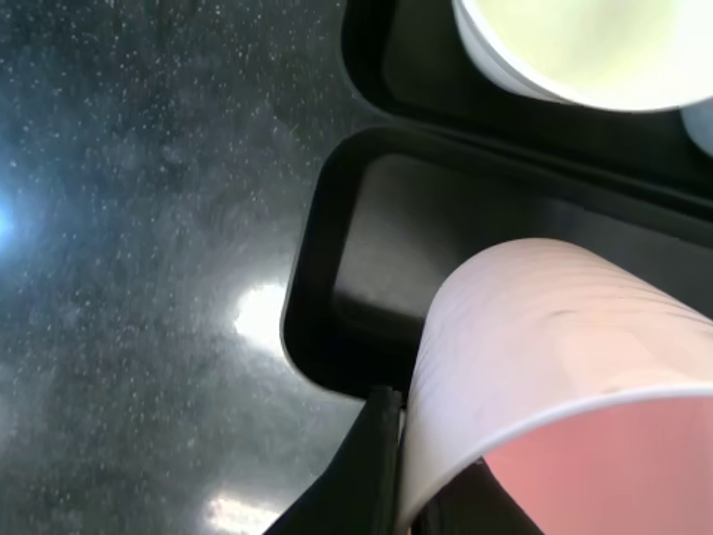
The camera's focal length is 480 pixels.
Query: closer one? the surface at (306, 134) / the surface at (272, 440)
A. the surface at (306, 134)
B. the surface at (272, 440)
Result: A
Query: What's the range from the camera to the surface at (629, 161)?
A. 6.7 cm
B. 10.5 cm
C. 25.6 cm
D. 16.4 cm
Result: D
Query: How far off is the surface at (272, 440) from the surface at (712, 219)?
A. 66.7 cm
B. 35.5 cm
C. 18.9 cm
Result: C
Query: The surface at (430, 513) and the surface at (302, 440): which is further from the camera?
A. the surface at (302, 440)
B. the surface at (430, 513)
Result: A
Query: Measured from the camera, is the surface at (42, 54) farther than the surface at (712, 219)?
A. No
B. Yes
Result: B
